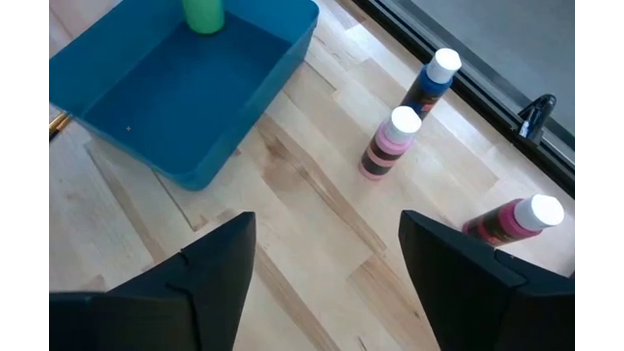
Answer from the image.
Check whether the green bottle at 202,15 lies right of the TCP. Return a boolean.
False
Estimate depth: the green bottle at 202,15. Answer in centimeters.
38.9 cm
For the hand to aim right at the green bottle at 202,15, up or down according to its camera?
Up
